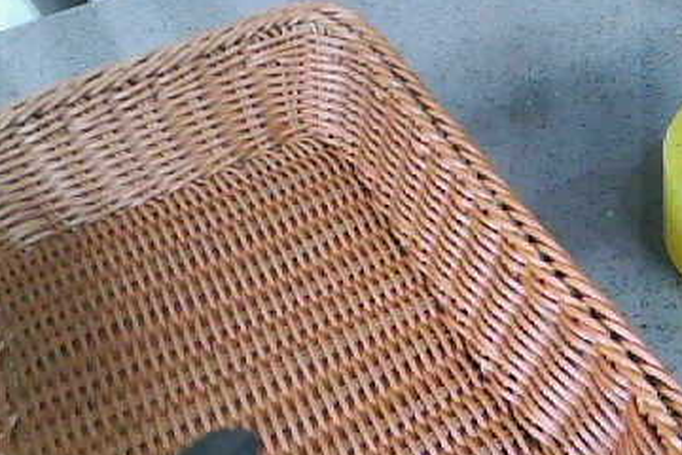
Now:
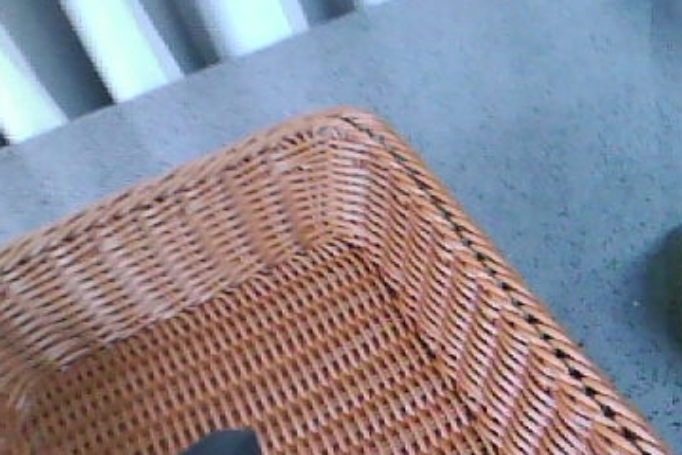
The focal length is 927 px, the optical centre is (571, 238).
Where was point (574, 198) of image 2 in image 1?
[554, 111]
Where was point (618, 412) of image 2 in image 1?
[587, 294]
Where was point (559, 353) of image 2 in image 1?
[531, 239]
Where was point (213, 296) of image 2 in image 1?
[183, 186]
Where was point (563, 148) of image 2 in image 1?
[545, 64]
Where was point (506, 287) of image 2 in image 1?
[481, 176]
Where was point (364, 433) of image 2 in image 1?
[332, 320]
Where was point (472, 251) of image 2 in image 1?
[448, 142]
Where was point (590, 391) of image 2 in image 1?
[559, 274]
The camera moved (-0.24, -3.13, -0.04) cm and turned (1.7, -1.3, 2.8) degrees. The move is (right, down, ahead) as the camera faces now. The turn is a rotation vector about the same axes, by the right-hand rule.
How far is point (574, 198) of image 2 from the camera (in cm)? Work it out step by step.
Same point in image 1: (554, 111)
Lens distortion: small
With the camera's turn undone = (554, 111) rotated by (-1.7, 1.3, -2.8) degrees = (570, 139)
Parallax in y = 139 - 198 = -59 px
Pixels from centre = 139 - 238 = -99 px
Depth = (focal length * move down - pixels from centre * move ahead) / parallax = (927 * (-3.13) - (-99) * (-0.04)) / (-59) = (-2901.51 - 3.96) / (-59) = -2905.47 / (-59) = 49.2 cm
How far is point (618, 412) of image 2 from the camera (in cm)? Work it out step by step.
Same point in image 1: (587, 294)
Lens distortion: small
With the camera's turn undone = (587, 294) rotated by (-1.7, 1.3, -2.8) degrees = (612, 320)
Parallax in y = 320 - 412 = -92 px
Pixels from centre = 320 - 238 = 82 px
Depth = (focal length * move down - pixels from centre * move ahead) / parallax = (927 * (-3.13) - 82 * (-0.04)) / (-92) = (-2901.51 - (-3.28)) / (-92) = -2898.23 / (-92) = 31.5 cm
